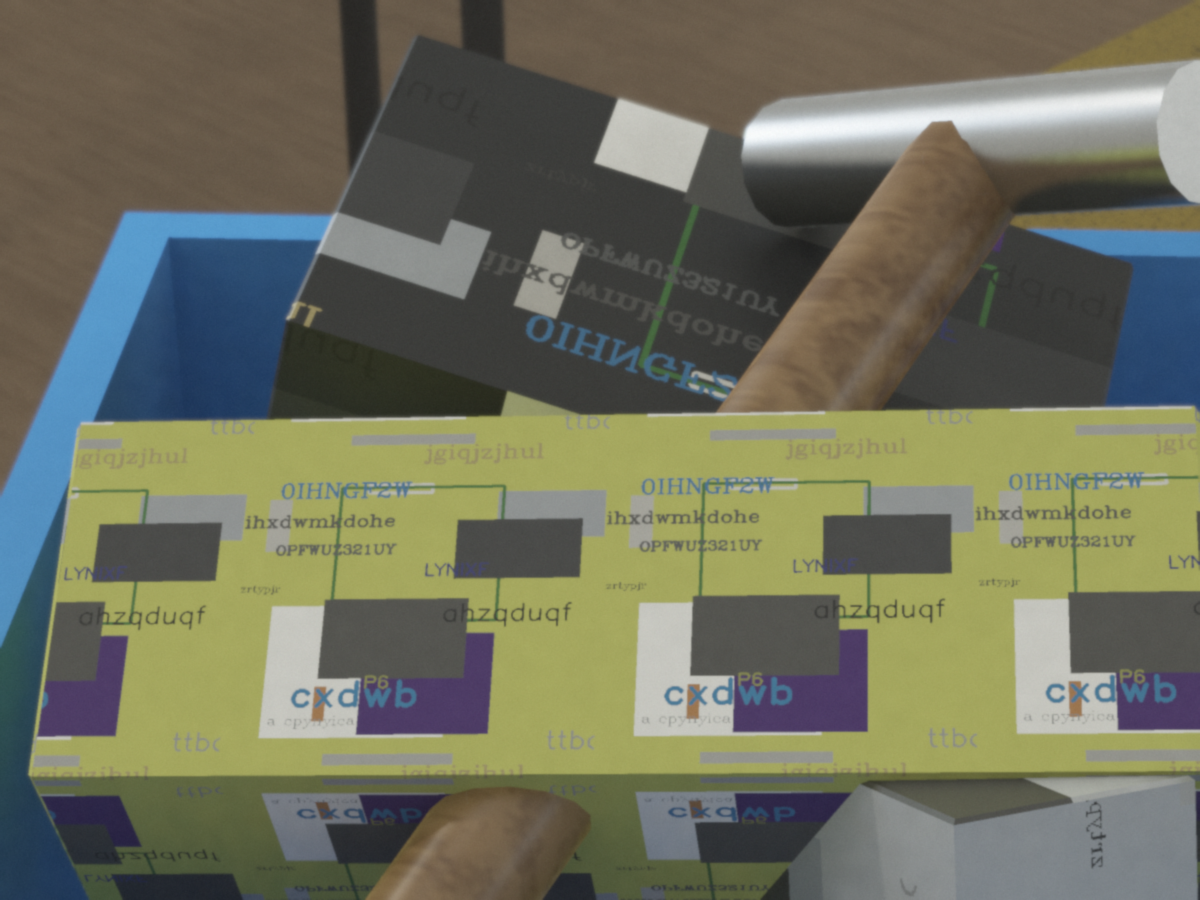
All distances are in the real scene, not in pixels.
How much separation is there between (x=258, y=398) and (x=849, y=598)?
26.6 centimetres

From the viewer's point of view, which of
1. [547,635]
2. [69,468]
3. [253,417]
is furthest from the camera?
[253,417]

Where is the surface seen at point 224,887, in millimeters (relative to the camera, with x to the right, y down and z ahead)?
(-69, 80, 669)

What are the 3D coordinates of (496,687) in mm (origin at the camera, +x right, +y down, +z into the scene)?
(-18, 41, 636)

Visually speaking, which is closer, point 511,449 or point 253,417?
point 511,449

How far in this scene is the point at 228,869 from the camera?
2.175 ft

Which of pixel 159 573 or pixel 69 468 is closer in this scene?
pixel 159 573

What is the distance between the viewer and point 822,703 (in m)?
0.628

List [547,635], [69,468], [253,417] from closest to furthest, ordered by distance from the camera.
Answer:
[547,635] < [69,468] < [253,417]

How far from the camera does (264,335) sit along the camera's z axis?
863 millimetres

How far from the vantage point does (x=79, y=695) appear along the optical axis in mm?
643

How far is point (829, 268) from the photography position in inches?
27.34

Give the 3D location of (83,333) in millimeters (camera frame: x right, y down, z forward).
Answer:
(-114, -26, 811)

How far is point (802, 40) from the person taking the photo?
315.5 cm

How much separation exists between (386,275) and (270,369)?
0.142 m

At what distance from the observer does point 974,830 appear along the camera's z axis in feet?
1.963

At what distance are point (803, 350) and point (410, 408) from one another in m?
0.088

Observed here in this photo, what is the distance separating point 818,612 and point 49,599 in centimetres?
18.0

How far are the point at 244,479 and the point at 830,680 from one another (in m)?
0.115

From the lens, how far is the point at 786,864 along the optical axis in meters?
0.651

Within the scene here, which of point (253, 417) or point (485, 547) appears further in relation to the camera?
point (253, 417)

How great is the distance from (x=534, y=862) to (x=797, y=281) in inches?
6.75

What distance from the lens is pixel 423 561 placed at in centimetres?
65.1
